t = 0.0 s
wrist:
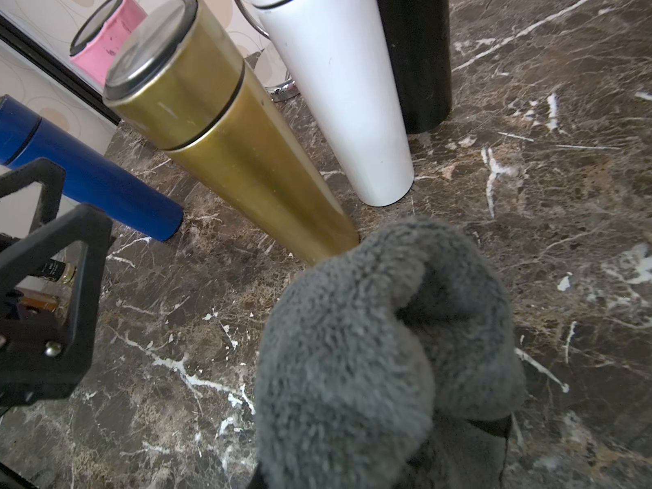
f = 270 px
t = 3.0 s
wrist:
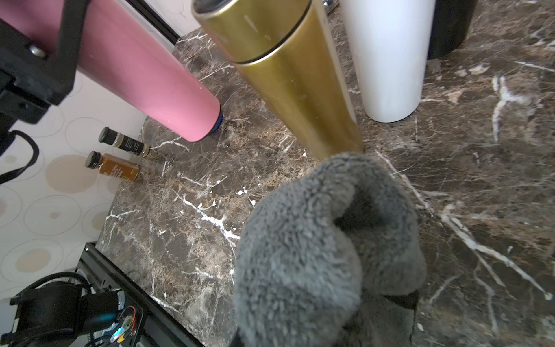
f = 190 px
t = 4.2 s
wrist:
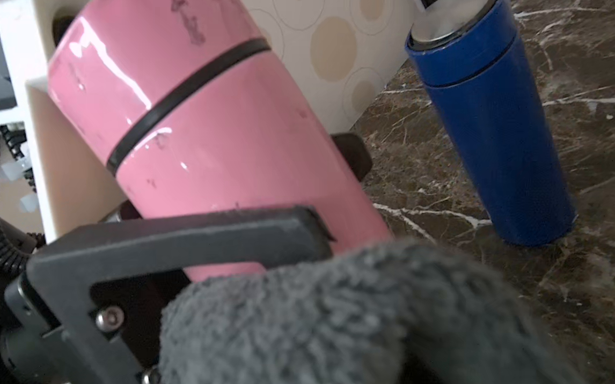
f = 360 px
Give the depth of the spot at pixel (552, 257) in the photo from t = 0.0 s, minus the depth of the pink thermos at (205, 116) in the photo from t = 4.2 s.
5.1 in
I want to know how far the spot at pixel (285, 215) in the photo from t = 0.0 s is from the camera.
7.4 in
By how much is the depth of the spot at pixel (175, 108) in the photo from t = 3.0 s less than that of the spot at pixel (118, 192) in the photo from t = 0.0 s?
5.1 in
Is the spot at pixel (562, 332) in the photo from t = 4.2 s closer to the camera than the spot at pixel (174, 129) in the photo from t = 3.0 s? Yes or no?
no
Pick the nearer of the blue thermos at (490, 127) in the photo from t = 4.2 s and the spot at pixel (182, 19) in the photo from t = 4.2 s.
the spot at pixel (182, 19) in the photo from t = 4.2 s
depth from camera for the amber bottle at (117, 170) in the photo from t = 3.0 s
20.3 in
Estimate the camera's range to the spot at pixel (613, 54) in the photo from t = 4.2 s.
18.2 in
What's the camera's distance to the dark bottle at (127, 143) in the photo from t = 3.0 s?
20.6 in
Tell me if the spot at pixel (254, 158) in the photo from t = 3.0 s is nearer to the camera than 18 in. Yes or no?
yes
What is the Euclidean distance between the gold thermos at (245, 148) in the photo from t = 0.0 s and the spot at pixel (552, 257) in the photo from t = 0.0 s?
9.3 in
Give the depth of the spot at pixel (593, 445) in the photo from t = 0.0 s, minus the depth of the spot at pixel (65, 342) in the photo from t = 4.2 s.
2.9 in
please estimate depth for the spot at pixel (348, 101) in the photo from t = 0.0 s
7.1 in
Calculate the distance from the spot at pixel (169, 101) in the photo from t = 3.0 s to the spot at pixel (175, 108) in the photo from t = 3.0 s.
0.4 in
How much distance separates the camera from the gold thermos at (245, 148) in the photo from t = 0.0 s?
5.6 in
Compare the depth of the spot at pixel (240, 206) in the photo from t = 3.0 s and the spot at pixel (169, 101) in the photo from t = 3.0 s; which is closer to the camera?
the spot at pixel (169, 101) in the photo from t = 3.0 s
